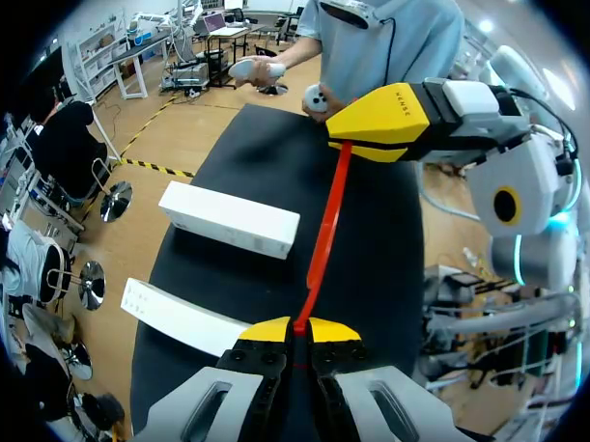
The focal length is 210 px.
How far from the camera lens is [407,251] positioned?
0.511m

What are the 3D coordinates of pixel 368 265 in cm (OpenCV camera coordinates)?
(18.0, 11.0, 47.3)

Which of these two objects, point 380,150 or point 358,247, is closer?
point 380,150

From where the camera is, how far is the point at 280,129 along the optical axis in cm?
63.2

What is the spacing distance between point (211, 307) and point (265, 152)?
0.437 metres

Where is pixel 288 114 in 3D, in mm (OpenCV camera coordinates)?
(-27, -392, 680)

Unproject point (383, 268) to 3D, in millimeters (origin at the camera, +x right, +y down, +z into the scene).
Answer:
(226, 120, 477)

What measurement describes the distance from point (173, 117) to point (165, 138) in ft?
1.164

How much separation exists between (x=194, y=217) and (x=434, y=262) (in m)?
1.754

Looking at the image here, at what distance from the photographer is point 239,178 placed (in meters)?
0.523

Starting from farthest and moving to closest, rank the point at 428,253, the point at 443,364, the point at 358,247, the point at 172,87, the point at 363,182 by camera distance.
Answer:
the point at 172,87 → the point at 428,253 → the point at 443,364 → the point at 363,182 → the point at 358,247

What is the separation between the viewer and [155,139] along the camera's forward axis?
1524mm

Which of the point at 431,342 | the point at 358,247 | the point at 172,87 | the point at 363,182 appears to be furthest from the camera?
the point at 172,87

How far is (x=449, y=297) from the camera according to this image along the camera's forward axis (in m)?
0.914

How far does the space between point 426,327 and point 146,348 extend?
1383 millimetres

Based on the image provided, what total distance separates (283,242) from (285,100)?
2.156m

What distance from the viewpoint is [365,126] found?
8.3 cm

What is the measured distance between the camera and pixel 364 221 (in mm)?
528

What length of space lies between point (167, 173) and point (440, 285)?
2076mm

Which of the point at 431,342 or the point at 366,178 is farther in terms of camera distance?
the point at 431,342

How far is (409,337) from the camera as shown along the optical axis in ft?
1.328

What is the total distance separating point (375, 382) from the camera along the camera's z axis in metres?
0.045

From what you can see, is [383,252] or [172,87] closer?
[383,252]
